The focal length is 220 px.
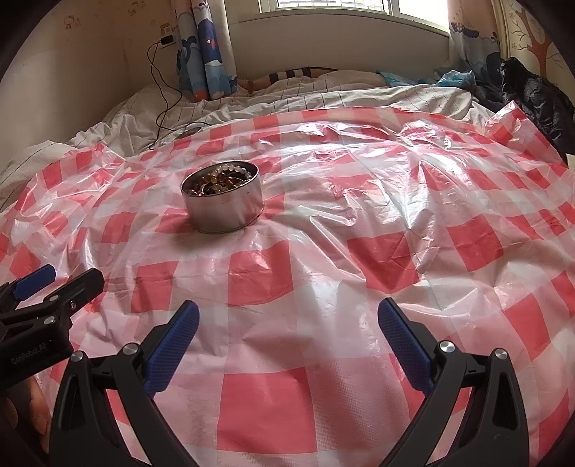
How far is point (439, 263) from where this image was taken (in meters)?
0.163

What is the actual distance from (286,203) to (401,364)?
0.203 meters

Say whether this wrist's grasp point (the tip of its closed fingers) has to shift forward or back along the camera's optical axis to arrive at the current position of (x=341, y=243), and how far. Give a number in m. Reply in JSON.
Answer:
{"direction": "forward", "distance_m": 0.061}

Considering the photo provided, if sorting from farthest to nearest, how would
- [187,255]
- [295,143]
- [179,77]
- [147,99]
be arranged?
[179,77] > [147,99] > [295,143] > [187,255]

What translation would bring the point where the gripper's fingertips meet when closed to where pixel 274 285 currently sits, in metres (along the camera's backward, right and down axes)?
(-0.040, -0.012, -0.002)

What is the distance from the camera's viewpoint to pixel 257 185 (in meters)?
0.247

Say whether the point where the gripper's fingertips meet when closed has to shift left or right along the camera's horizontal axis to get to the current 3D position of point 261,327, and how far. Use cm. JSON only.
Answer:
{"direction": "left", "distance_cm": 2.0}

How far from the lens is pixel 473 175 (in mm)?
237

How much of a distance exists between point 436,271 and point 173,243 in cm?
26.7

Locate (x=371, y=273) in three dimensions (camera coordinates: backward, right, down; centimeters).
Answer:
(-17.0, 6.7, 2.6)

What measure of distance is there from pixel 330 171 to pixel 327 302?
0.199 m

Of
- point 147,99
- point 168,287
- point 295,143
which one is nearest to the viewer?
point 168,287

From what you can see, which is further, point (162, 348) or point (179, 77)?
point (179, 77)

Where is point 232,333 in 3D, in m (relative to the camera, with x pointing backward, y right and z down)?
(-0.148, -0.041, 0.067)

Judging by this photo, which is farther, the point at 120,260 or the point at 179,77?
the point at 179,77

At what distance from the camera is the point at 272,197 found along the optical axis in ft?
0.883

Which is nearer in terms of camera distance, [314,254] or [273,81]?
[314,254]

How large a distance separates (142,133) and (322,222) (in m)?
0.761

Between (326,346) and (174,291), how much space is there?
137 millimetres

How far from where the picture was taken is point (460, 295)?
137 mm

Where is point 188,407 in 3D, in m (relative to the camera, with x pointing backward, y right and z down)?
(-0.106, -0.067, 0.112)

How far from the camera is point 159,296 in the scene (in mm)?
176

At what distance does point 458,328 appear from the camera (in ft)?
0.372

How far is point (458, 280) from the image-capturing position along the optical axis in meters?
0.148

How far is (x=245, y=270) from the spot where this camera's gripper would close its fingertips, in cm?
6.7

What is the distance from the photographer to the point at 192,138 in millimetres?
486

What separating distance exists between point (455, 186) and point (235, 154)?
1.161ft
